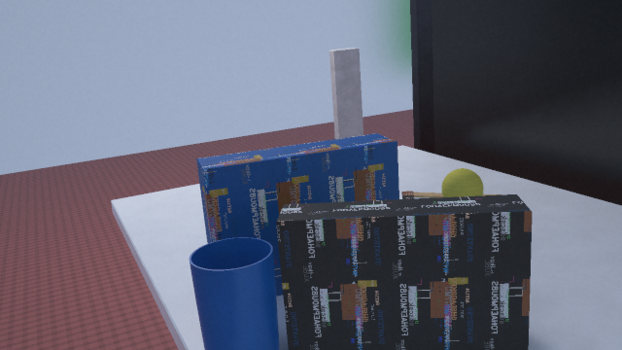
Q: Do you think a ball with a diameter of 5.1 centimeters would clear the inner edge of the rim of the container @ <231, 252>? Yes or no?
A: Yes
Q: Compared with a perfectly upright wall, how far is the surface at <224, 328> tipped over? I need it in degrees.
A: 2°
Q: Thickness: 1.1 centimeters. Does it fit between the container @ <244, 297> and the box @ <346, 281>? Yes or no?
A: No
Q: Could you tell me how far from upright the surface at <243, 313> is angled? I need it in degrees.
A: 2°
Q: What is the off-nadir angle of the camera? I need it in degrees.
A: 75°
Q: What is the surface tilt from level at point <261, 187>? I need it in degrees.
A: 90°
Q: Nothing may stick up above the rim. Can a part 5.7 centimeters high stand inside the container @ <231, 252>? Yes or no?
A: Yes
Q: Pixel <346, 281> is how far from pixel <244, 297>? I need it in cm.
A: 9.6 centimeters
